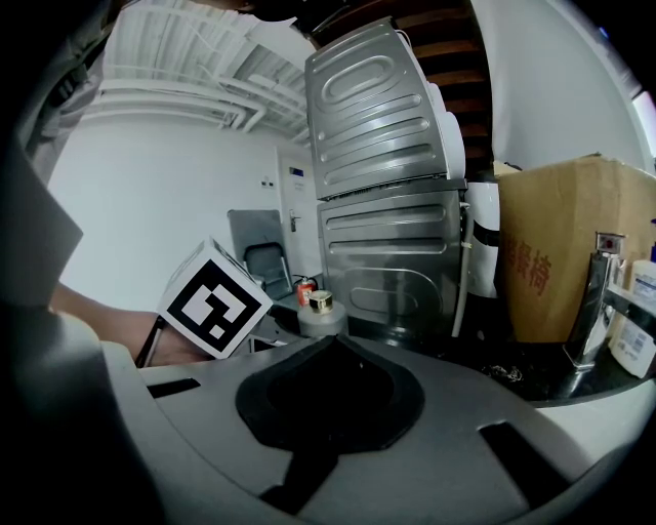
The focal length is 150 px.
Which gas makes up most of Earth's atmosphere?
Nitrogen
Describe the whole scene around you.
I'm looking into a white-walled room with exposed beams and pipes on the ceiling and a door at the back. Two large ridged metal panels stand one above the other near the centre, and a bare arm reaches in behind a cube with a black-and-white marker on the left. On the right, a cardboard box, a chrome tap and a pump bottle stand by a dark counter.
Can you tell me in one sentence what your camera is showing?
It's a fisheye view of an indoor room with a cube bearing a black-and-white marker on the left, stacked metal panels in the middle, and a cardboard box beside a chrome tap on the right.
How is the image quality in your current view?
It's fairly clear and well lit, though the fisheye lens bends the scene and the corners are dark.
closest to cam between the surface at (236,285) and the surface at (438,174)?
surface at (236,285)
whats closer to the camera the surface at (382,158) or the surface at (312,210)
surface at (382,158)
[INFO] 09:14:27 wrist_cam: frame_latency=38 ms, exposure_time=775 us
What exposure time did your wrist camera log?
The logged exposure time was 775 us.
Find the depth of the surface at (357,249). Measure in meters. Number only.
0.540
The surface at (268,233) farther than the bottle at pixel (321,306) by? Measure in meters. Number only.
1.497
